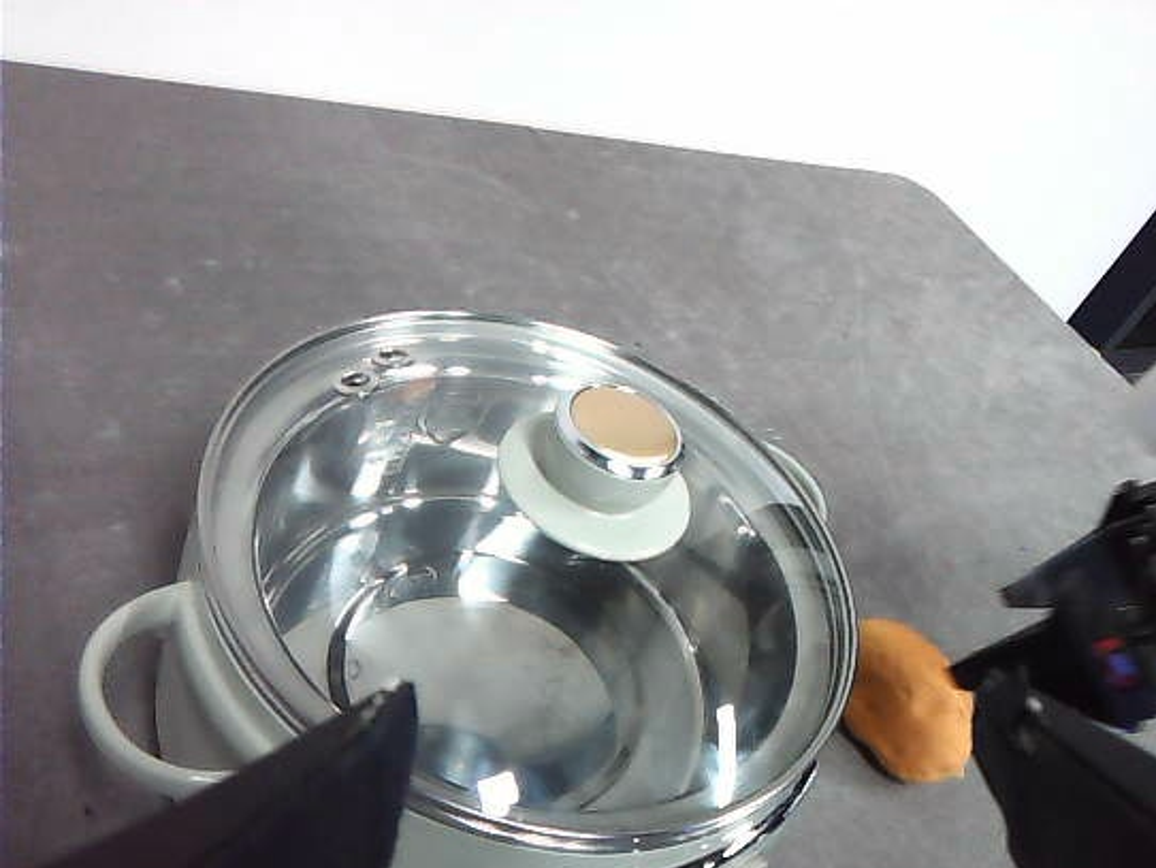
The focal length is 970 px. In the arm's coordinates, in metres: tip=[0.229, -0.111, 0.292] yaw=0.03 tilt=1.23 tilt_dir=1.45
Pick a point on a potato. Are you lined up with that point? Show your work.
Potato: pixel (916, 700)
Where the gripper would land if lowered straight down: below the picture
Offset right in the picture: about 0.212 m
Offset up in the picture: about 0.220 m
Picture right, in the arm's axes = (cos(yaw), sin(yaw)) = (cos(0.03), sin(0.03)) = (1.000, 0.030)
Picture up, in the arm's axes = (-sin(yaw), cos(yaw)) = (-0.030, 1.000)
Move = offset right * picture right + offset up * picture up = 0.212 * (1.000, 0.030) + 0.220 * (-0.030, 1.000) = (0.205, 0.226) m
Target = tip + move = (0.229, -0.111) + (0.205, 0.226) = (0.434, 0.115) m
Distance to move = sqrt(0.205^2 + 0.226^2) = 0.305 m
Lined up (within 0.02 m)? 0.305 >= 0.02, so no
